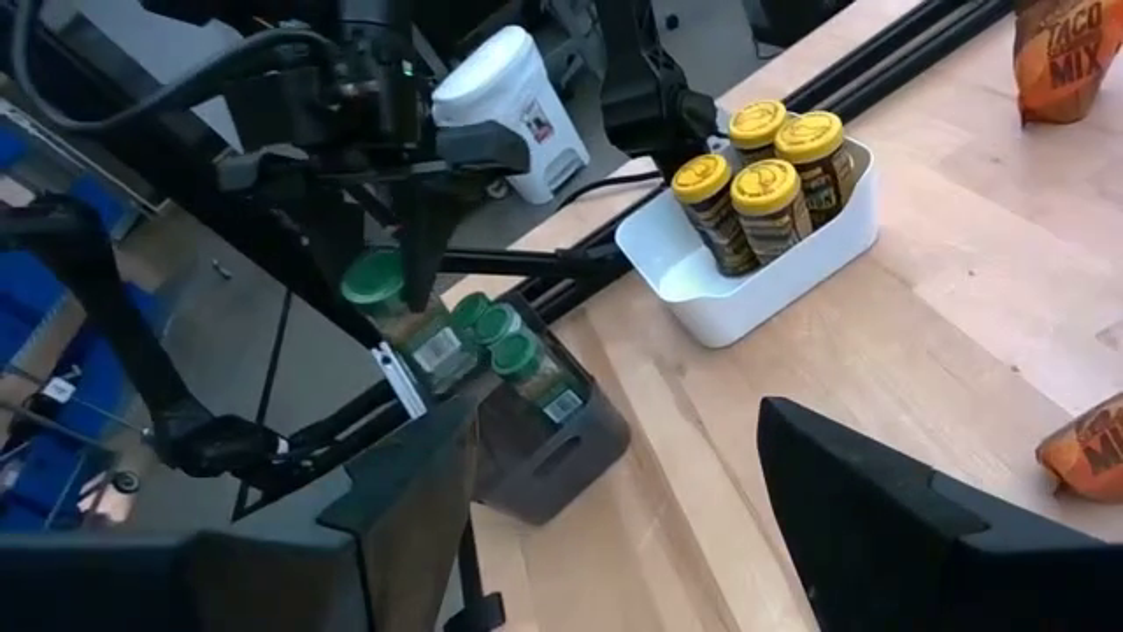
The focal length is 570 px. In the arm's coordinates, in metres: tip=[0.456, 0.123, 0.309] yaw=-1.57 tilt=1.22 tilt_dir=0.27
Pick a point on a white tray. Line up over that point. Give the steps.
White tray: pixel (746, 302)
Going straight down, the gripper lands: below the picture
Gap right in the picture ≈ -0.022 m
Gap up in the picture ≈ 0.267 m
Picture right, in the arm's axes = (cos(yaw), sin(yaw)) = (cos(-1.57), sin(-1.57)) = (0.001, -1.000)
Picture up, in the arm's axes = (-sin(yaw), cos(yaw)) = (1.000, 0.001)
Move = gap right × picture right + gap up × picture up = -0.022 × (0.001, -1.000) + 0.267 × (1.000, 0.001) = (0.267, 0.022) m
New position = tip + move = (0.456, 0.123) + (0.267, 0.022) = (0.723, 0.145) m
Length of the move = √(0.267² + 0.022²) = 0.268 m
Lined up before moving (within 0.02 m)? 0.268 ≥ 0.02, so no
